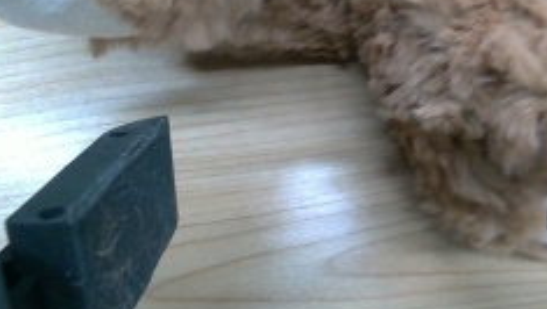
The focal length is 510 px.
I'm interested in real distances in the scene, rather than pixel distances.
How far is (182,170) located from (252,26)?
50 mm

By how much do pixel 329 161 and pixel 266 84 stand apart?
3.6 centimetres

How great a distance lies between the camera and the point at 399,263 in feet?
0.488

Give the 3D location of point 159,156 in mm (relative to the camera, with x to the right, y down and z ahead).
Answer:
(-20, 0, 94)

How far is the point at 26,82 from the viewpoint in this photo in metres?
0.176

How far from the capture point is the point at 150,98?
173 millimetres

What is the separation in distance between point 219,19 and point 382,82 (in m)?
0.057

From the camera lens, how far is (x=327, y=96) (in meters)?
0.175

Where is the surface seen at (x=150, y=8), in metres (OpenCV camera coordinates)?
(-0.021, -0.025, 0.085)

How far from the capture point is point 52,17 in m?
0.091

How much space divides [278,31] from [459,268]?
0.293 feet

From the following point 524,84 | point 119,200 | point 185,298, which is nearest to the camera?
point 119,200

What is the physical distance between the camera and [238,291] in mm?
145

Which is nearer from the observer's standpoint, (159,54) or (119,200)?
(119,200)

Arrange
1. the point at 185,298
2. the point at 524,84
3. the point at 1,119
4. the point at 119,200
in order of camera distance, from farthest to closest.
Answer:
the point at 1,119 → the point at 185,298 → the point at 524,84 → the point at 119,200

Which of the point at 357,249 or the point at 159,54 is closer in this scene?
the point at 357,249

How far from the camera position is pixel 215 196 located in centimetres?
15.8

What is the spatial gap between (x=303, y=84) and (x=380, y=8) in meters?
0.049

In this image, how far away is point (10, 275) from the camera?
0.070 m

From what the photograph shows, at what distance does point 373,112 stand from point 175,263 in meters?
0.081

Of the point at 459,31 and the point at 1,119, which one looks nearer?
the point at 459,31

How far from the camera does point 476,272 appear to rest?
0.483 ft

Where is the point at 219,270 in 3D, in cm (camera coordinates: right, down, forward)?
(-1.5, 3.3, 14.7)
